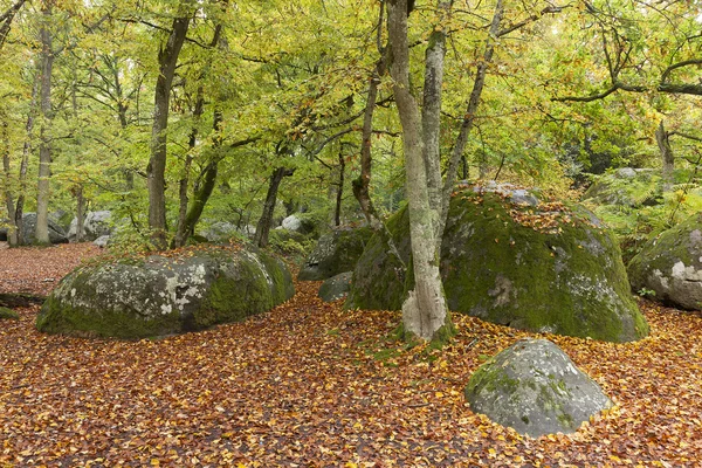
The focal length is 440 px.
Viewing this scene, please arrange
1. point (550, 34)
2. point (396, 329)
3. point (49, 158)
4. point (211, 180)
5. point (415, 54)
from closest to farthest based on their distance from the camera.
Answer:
point (396, 329)
point (415, 54)
point (211, 180)
point (550, 34)
point (49, 158)

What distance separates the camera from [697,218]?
29.9ft

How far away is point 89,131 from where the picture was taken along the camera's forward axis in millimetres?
20172

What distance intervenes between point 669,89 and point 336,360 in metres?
7.03

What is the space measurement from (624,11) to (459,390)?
26.1 feet

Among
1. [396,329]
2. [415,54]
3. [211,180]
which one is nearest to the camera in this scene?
[396,329]

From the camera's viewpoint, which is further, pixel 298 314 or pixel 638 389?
pixel 298 314

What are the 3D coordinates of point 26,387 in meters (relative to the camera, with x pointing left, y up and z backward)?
(4.54, -2.15, -6.14)

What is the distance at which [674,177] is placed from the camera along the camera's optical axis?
1247cm

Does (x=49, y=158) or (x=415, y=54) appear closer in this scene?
(x=415, y=54)

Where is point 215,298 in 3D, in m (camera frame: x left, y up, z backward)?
(2.74, -1.32, -8.90)

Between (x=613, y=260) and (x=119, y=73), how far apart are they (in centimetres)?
2138

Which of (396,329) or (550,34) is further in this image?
(550,34)

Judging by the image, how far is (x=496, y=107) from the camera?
1020 cm

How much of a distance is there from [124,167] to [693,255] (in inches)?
540

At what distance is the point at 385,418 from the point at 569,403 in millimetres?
1953

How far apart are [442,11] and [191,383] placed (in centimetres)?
640

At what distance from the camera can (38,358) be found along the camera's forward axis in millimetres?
7289

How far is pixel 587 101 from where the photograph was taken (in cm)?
856

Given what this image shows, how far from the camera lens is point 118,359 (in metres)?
7.24

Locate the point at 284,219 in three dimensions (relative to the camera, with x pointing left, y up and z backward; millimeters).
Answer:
(3268, 723, -21672)

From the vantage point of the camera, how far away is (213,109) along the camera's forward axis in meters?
11.3

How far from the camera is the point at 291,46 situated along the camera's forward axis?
9.72 metres
